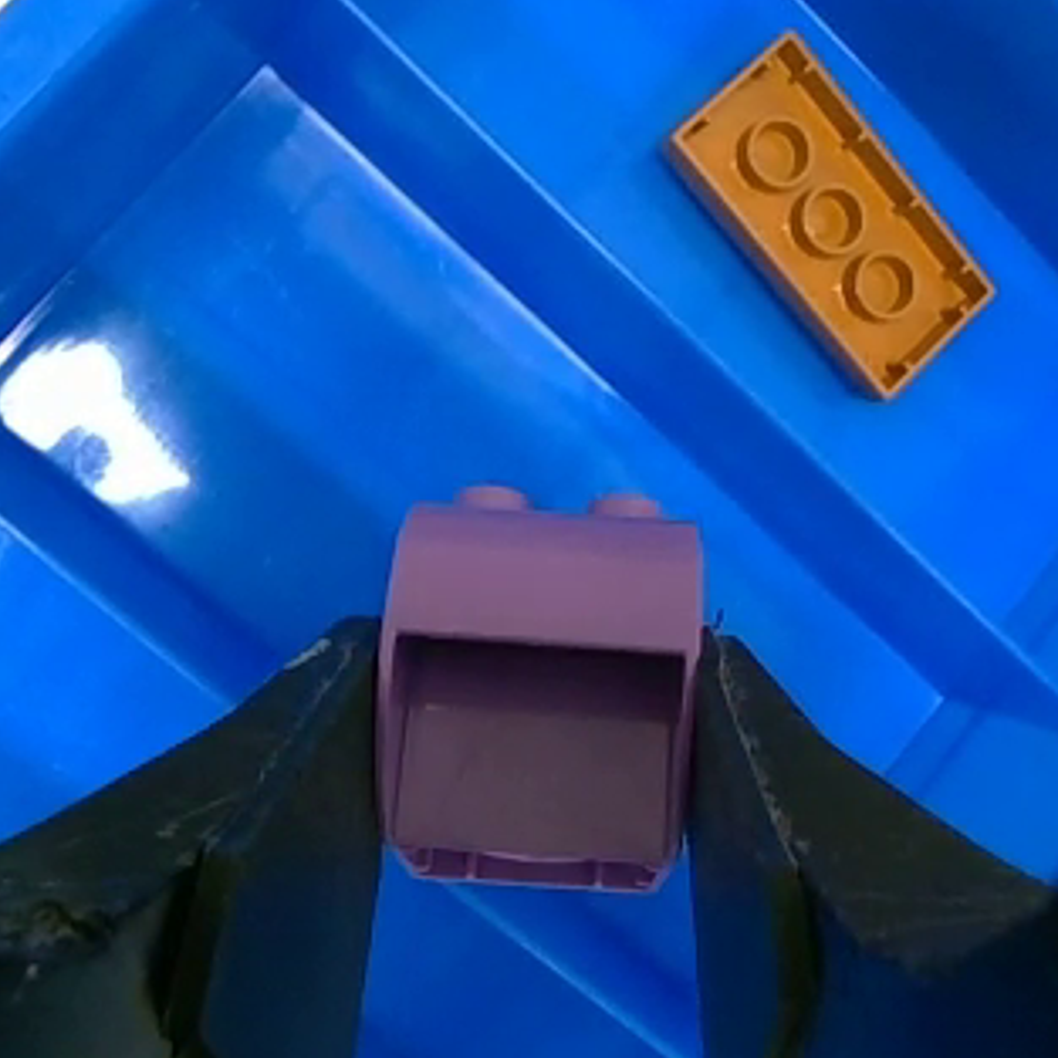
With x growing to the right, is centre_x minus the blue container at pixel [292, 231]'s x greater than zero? Yes.
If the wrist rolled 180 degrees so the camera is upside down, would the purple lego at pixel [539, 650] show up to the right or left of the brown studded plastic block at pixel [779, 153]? Right.
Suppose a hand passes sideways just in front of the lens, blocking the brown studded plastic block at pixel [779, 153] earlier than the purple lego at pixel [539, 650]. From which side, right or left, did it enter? Right.
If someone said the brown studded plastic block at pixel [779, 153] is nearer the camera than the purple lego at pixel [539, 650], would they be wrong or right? Wrong.
